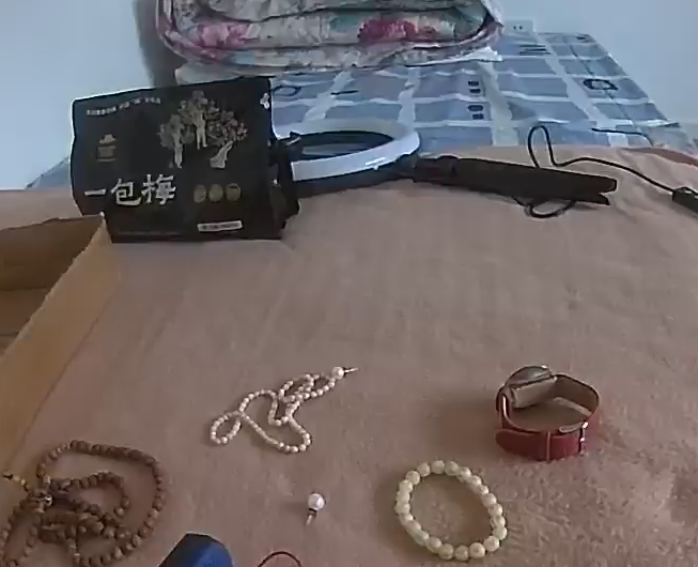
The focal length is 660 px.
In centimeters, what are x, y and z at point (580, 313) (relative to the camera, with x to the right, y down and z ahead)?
(16.7, 2.1, 45.4)

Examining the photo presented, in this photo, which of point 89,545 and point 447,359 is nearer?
point 89,545

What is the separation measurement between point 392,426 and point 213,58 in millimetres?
1157

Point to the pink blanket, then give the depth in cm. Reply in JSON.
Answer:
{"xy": [602, 302], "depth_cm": 46.3}

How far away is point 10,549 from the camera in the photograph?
331mm

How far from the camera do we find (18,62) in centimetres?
93.4

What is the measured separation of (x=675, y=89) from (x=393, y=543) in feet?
5.827

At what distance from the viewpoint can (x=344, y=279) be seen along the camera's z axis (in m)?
0.540

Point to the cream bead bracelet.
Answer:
(452, 512)

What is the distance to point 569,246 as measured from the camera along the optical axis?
0.546m

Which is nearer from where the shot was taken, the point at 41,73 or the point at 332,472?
the point at 332,472

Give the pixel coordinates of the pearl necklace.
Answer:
(276, 411)

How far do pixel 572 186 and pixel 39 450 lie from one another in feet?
1.718

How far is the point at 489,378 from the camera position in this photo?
406mm

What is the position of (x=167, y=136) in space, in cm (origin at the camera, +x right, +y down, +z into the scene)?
(-18.3, -14.5, 62.4)

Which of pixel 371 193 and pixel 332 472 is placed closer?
pixel 332 472

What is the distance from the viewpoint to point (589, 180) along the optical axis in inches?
24.22

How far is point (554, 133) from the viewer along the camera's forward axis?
846 mm

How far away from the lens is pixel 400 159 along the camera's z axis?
2.360ft

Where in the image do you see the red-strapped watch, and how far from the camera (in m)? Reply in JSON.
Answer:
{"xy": [548, 414], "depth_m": 0.371}

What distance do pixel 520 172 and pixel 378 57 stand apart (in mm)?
768
